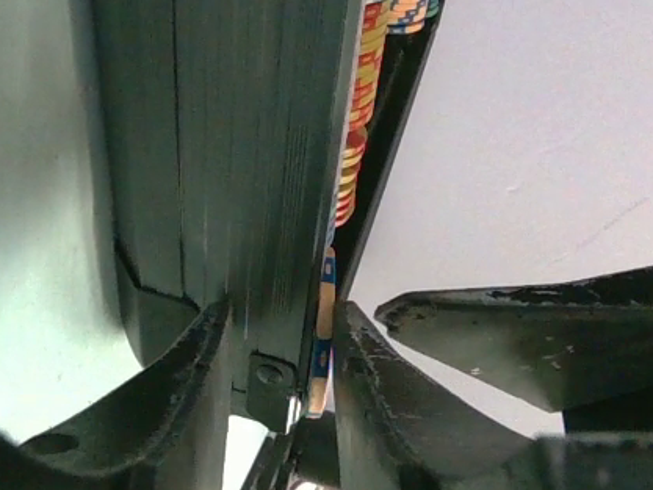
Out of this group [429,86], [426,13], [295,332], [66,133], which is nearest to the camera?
[66,133]

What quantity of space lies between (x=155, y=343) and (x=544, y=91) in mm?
652

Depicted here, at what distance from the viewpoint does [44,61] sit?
0.110m

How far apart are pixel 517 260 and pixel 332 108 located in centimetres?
72.4

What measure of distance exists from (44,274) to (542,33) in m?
0.677

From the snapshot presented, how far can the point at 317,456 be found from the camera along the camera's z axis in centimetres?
56.2

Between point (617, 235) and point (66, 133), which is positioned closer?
point (66, 133)

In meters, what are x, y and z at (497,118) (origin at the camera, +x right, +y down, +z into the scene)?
(0.185, -0.139, 0.744)

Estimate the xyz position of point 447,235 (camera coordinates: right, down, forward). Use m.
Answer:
(0.141, -0.011, 0.807)

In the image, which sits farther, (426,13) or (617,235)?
(617,235)

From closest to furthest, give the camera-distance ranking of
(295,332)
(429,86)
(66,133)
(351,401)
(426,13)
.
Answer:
(351,401) < (66,133) < (295,332) < (426,13) < (429,86)

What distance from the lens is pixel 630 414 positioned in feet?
0.616

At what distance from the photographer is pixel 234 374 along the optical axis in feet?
0.520

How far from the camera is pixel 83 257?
143 millimetres

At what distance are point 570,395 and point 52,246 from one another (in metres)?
0.140

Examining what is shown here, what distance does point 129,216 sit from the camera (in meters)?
0.143

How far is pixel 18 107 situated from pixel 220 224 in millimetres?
44

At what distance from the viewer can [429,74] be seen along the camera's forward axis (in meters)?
0.741

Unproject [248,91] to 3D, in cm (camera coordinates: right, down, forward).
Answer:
(-1.4, -2.6, 11.4)

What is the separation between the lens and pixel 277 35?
0.349ft

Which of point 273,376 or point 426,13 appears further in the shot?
point 426,13

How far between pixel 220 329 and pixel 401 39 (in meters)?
0.252

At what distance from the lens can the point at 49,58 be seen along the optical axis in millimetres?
112
